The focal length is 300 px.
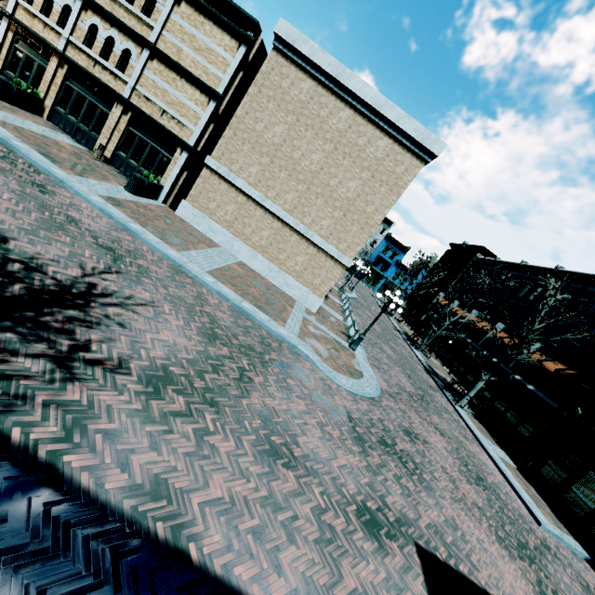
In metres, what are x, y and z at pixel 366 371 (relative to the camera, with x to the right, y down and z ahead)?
(3.19, 3.40, 13.70)

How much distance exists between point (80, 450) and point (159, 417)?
1.23 metres

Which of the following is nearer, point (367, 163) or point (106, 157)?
point (367, 163)

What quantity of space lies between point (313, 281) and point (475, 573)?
486 inches

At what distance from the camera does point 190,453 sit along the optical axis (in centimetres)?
473

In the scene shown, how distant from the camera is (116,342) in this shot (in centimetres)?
575

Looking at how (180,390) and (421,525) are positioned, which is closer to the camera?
(180,390)

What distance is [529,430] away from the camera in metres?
20.8

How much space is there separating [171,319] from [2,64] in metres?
19.3

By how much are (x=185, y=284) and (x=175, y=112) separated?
1076 centimetres

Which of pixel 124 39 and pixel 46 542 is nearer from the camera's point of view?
pixel 46 542

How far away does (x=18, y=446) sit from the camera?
11.3 ft

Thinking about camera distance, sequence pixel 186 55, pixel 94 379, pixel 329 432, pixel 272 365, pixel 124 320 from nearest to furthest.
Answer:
1. pixel 94 379
2. pixel 124 320
3. pixel 329 432
4. pixel 272 365
5. pixel 186 55

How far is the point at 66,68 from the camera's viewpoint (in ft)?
49.9

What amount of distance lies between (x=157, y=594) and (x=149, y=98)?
1887 centimetres

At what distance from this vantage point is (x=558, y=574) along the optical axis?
29.1 feet

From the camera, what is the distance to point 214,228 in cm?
1611

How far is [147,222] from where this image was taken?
39.9 ft

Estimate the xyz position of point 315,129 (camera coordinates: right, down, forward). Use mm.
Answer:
(897, -8302, 14719)

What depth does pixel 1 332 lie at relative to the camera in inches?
177

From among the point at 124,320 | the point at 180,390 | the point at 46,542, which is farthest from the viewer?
the point at 124,320

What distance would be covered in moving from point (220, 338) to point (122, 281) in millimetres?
2915

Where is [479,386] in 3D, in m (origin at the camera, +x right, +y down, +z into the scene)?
(11.79, 5.76, 19.30)
